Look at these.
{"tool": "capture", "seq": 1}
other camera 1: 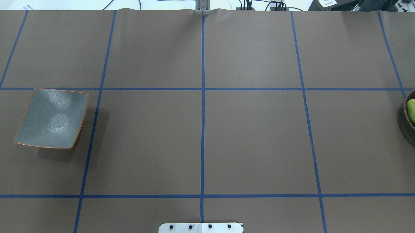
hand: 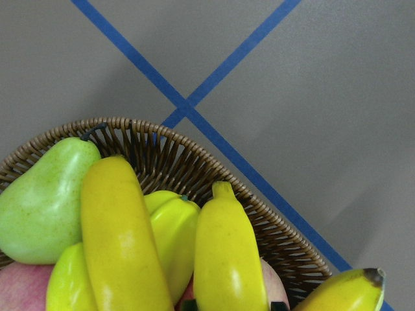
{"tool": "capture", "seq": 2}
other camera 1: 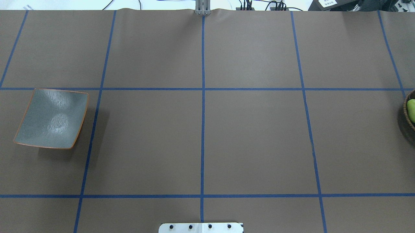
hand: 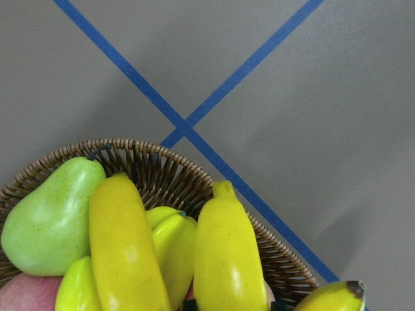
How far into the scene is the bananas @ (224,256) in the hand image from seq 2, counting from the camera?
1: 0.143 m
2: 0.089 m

1: 0.143 m

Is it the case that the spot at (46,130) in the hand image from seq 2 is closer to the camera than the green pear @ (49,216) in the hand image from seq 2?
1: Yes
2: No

2: No

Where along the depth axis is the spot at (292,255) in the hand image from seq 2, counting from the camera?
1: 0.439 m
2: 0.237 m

2: 0.237 m

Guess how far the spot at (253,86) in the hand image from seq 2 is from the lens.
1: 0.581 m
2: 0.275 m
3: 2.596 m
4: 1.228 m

2: 0.275 m

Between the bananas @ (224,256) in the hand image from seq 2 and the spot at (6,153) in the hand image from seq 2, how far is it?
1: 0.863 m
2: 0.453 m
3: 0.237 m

3: 0.237 m

